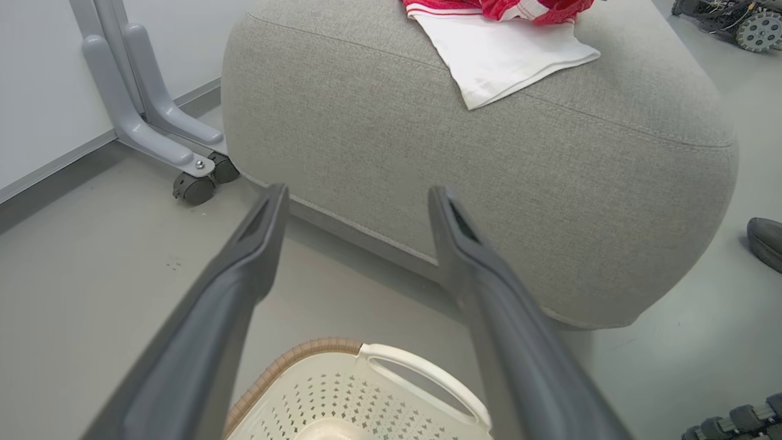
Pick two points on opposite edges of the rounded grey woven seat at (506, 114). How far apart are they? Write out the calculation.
Actual size ≈ 49.1 cm
Opposite edges: (258, 8), (725, 209)
Size in pixels = √((725 − 258)² + (209 − 8)²) = 508 px
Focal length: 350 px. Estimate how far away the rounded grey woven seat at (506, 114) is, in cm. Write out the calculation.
Depth = focal length × actual size ÷ size in pixels = 350 × 49.1 ÷ 508 = 33.8 cm
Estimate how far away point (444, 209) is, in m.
0.097
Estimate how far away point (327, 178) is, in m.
0.414
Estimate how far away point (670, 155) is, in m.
0.274
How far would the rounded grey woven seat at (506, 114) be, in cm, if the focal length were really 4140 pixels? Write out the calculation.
Depth = focal length × actual size ÷ size in pixels = 4140 × 49.1 ÷ 508 = 400.1 cm
